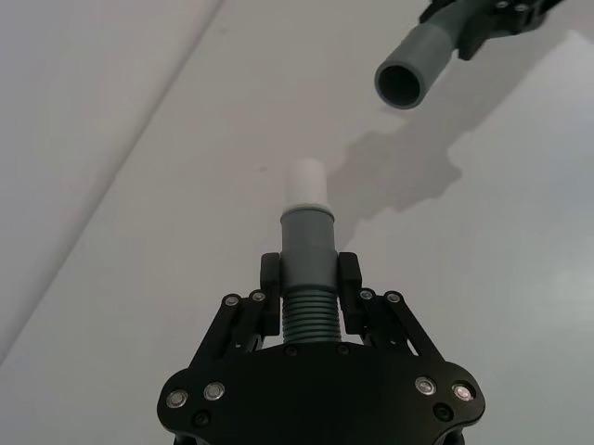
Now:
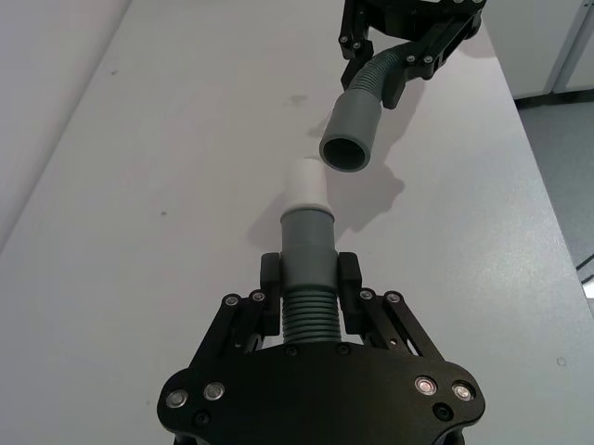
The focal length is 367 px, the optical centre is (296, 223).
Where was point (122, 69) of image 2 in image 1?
[234, 31]
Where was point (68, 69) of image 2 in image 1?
[186, 27]
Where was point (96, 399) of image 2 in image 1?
[195, 327]
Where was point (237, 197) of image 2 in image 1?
[337, 162]
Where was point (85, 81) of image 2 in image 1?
[199, 40]
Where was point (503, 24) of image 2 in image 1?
out of view
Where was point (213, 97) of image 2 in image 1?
[320, 64]
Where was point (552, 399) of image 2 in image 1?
out of view
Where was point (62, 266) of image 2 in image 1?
[170, 206]
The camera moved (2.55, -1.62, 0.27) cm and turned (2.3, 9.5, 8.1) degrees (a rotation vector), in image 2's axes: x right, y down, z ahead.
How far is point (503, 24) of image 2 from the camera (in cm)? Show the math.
Match in image 1: out of view, so can't triangulate
Depth ≈ 94.5 cm
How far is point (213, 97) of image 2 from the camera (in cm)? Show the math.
Match in image 1: (320, 64)
Lens distortion: small
Without the rotation = (320, 64) rotated by (-2.3, -9.5, -8.1) degrees = (238, 83)
Disparity in x = 238 - 213 = 25 px
Pixels from centre = 238 - 296 = -58 px
Depth = (focal length * move right - pixels from centre * move ahead) / disparity = (367 * 2.55 - (-58) * 0.27) / 25 = (935.85 - (-15.66)) / 25 = 951.51 / 25 = 38.1 cm
